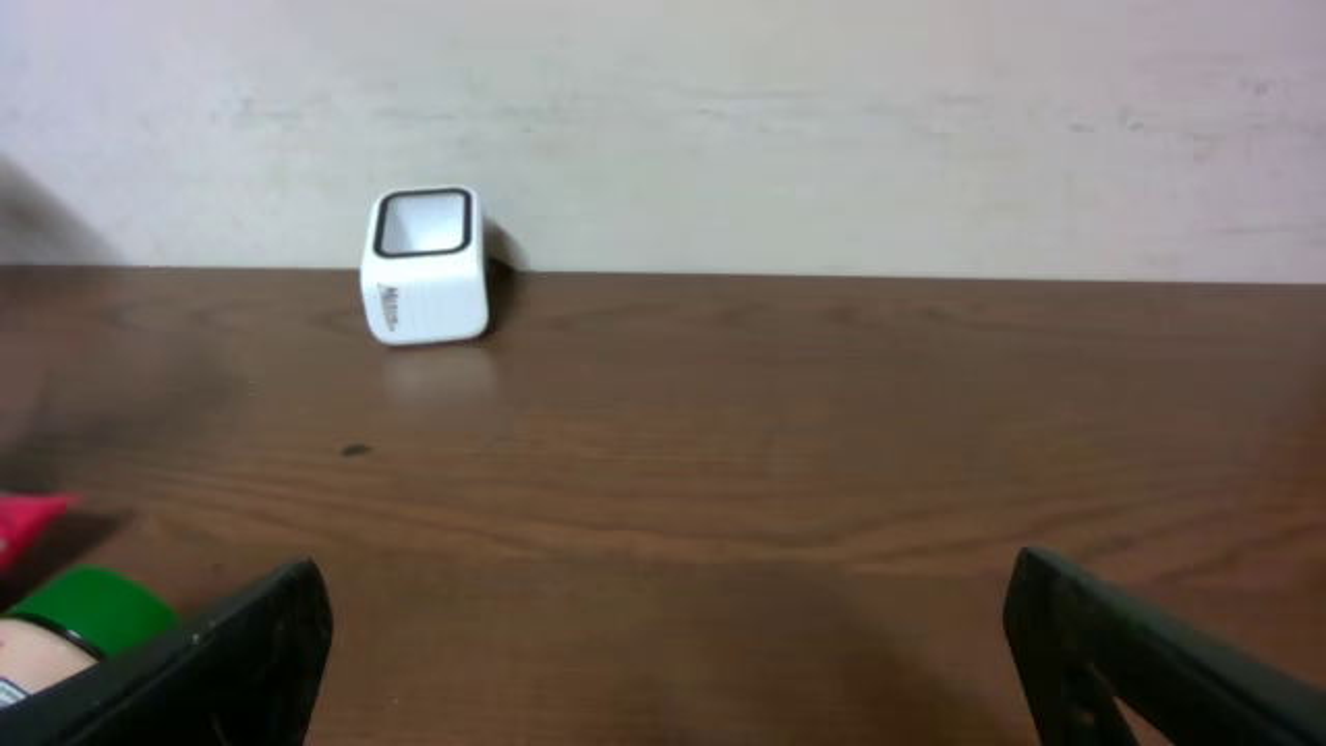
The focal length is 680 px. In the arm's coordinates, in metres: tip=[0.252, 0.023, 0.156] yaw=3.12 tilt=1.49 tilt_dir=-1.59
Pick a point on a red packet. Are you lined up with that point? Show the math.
Red packet: at (30, 510)
Where the gripper would land if it went straight down: below the picture
Offset right in the picture ≈ -0.304 m
Offset up in the picture ≈ 0.174 m
Picture right, in the arm's axes = (cos(yaw), sin(yaw)) = (cos(3.12), sin(3.12)) = (-1.000, 0.022)
Picture up, in the arm's axes = (-sin(yaw), cos(yaw)) = (-0.022, -1.000)
Move = offset right × picture right + offset up × picture up = -0.304 × (-1.000, 0.022) + 0.174 × (-0.022, -1.000) = (0.300, -0.181) m
Goal = tip + move = (0.252, 0.023) + (0.300, -0.181) = (0.552, -0.158) m
Distance to move = √(0.300² + (-0.181)²) = 0.350 m
Lined up (within 0.02 m)? 0.350 ≥ 0.02, so no
